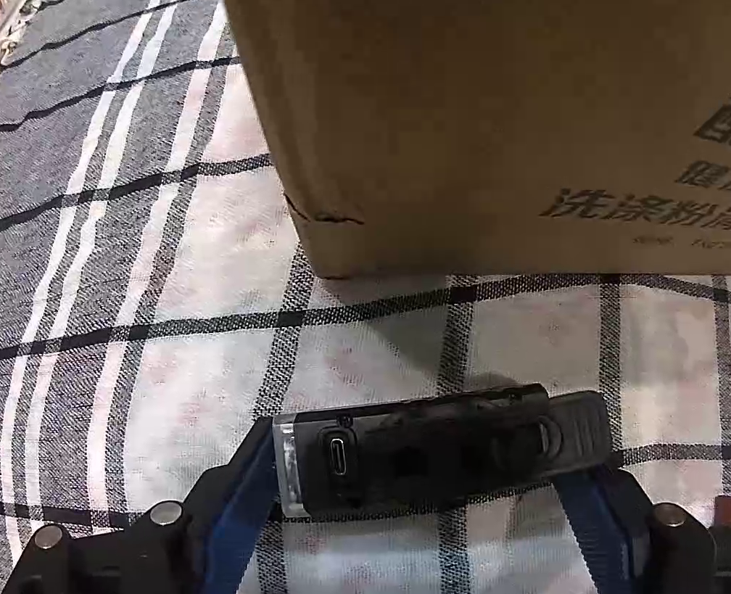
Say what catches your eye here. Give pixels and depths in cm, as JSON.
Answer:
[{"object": "table", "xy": [80, 225], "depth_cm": 14.6}]

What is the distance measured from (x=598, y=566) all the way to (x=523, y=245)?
0.258ft

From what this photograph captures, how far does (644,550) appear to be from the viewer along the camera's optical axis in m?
0.059

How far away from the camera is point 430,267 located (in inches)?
4.92

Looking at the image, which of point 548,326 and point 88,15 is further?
point 88,15

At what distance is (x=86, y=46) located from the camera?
0.179m

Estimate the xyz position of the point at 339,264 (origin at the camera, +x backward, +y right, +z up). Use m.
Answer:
(-0.120, -0.007, 0.009)

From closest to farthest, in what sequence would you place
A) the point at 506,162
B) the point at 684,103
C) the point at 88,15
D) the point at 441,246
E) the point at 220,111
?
the point at 684,103 → the point at 506,162 → the point at 441,246 → the point at 220,111 → the point at 88,15

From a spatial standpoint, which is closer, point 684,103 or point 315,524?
point 684,103

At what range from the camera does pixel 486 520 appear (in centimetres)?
11.4

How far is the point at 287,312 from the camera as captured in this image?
5.24 inches

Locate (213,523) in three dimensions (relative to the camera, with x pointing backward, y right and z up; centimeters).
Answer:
(-7.5, -3.1, -4.3)

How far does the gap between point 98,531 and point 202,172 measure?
0.424 ft

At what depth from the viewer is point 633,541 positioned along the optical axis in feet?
0.199

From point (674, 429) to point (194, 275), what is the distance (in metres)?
0.167

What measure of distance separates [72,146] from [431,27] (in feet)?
0.596

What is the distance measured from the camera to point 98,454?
12.1cm

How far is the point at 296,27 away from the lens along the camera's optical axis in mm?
44
